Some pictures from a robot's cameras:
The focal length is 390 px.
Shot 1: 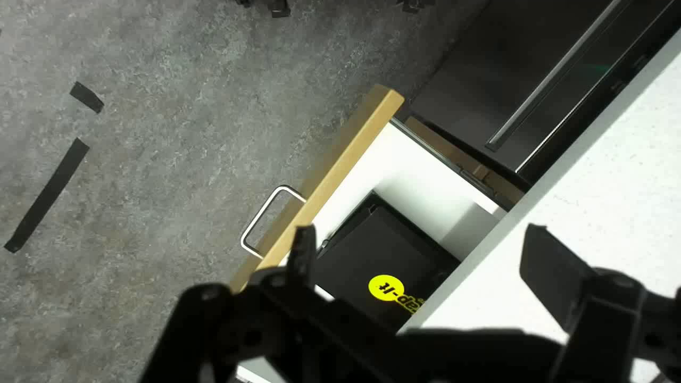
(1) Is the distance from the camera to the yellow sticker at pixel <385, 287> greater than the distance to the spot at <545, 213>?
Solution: yes
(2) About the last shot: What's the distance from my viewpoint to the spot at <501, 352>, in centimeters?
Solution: 8.9
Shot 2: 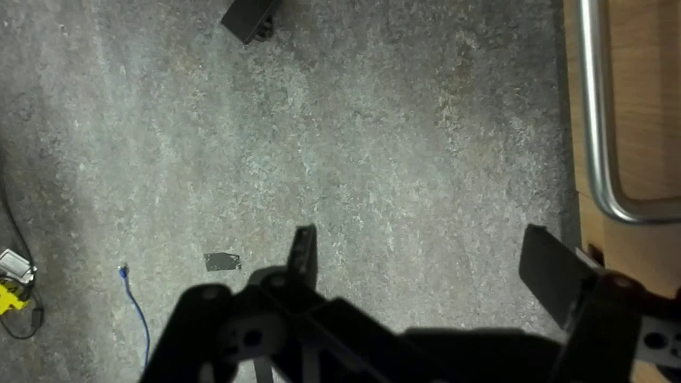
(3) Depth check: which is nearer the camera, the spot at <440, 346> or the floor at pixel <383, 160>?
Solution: spot at <440, 346>
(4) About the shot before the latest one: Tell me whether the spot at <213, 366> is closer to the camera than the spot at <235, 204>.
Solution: yes
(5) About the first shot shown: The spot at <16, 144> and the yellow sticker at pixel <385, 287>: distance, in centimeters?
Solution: 130.6
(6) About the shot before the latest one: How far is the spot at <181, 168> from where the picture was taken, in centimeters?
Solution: 125.6
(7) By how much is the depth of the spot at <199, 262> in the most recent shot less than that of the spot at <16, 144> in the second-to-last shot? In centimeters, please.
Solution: 20.3
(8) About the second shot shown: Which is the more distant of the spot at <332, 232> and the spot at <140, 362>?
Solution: spot at <140, 362>
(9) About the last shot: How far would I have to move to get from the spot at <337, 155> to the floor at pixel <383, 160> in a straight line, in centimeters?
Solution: 10.5
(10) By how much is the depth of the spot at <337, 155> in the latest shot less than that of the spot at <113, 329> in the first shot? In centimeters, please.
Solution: 54.9
